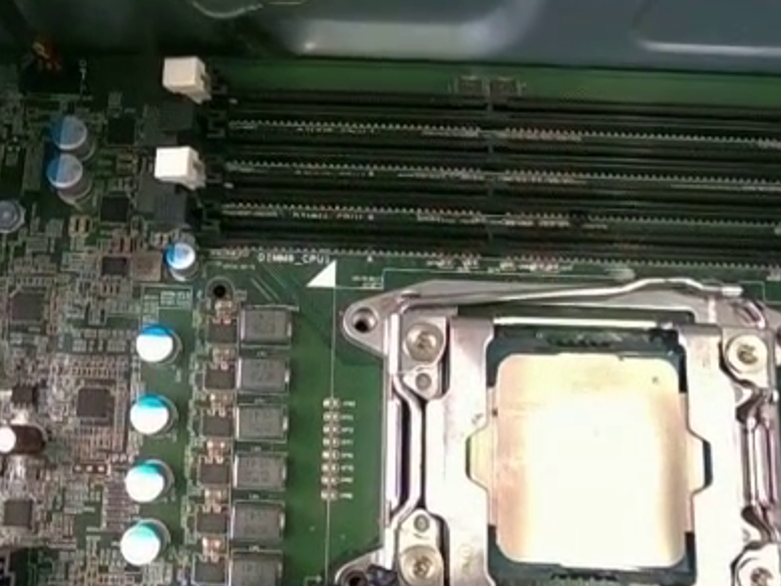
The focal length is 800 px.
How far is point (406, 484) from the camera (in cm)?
16.8
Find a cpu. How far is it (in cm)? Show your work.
Pixel: (587, 458)
Opposite edges: (470, 454), (693, 466)
Size in pixels = sqrt((693 - 470)^2 + (466 - 454)^2) = 223 px
True size ≈ 4.6 cm
Distance from the camera = focal length * true size / size in pixels = 800 * 4.6 / 223 = 16.5 cm
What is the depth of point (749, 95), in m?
0.185
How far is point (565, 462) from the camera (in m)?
0.165
